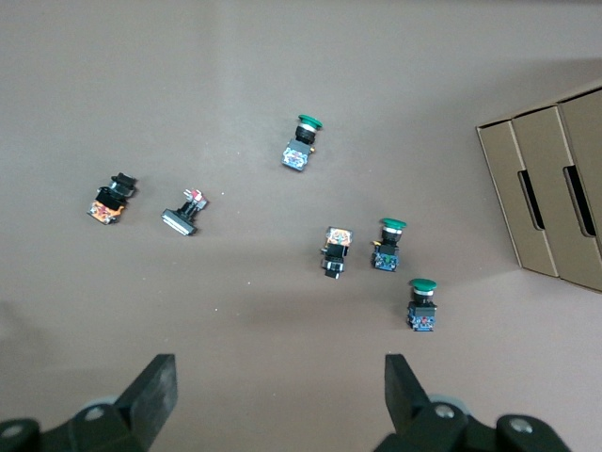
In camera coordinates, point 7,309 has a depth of 55 centimeters.
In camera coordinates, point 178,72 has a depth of 53 centimeters.
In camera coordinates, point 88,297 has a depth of 56 centimeters.
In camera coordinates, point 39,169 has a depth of 54 centimeters.
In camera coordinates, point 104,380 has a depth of 57 centimeters.
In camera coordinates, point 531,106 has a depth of 44 centimeters.
